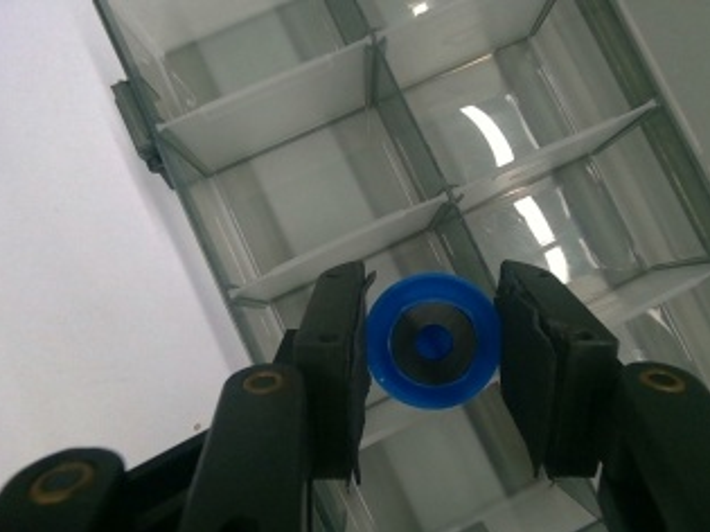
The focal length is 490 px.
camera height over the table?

16.6 centimeters

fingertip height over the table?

5.4 centimeters

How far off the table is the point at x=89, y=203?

0.0 centimeters

